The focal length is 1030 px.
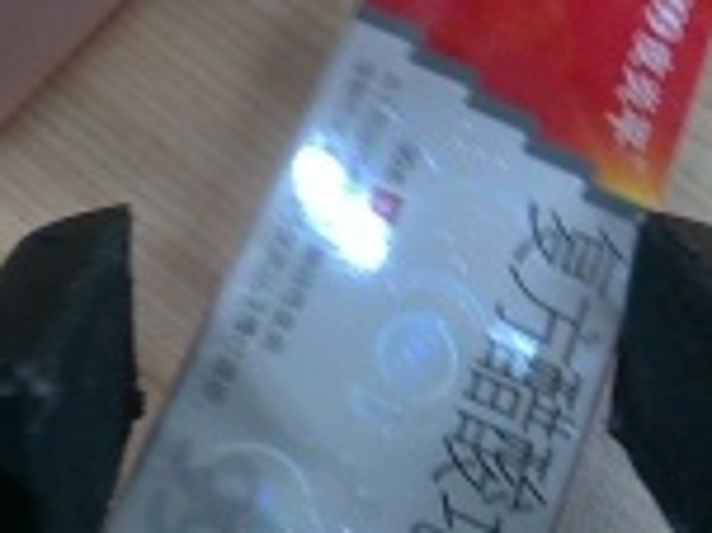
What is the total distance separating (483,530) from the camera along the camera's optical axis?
107mm

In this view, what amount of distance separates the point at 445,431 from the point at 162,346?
1.49 inches

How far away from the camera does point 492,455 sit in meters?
0.109

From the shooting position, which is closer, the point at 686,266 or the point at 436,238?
the point at 686,266

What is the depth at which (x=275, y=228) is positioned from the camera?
11.2cm

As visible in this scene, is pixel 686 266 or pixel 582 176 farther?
pixel 582 176

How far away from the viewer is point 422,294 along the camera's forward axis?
11.2cm

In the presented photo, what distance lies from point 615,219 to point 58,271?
0.064 m

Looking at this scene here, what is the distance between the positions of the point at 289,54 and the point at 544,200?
44mm

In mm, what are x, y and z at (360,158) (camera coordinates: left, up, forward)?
(0, 12, 115)

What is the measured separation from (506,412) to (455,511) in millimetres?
12

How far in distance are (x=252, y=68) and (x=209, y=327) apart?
0.048 m

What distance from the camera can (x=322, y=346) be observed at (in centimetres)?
10.9

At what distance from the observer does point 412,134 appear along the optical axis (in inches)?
4.60

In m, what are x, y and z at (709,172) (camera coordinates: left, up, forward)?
(-0.049, 0.013, 0.147)

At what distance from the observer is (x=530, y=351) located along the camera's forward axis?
10.6 cm

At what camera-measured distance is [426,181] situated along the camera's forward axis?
0.380 ft

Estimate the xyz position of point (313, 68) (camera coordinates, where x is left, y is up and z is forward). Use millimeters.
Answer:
(6, 27, 141)

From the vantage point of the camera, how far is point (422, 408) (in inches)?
4.30

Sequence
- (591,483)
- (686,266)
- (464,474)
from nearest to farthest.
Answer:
(686,266) → (464,474) → (591,483)

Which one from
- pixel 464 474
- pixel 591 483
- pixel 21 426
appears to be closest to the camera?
pixel 21 426

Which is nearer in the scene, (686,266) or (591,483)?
(686,266)

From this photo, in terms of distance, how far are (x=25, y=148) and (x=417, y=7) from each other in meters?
0.053
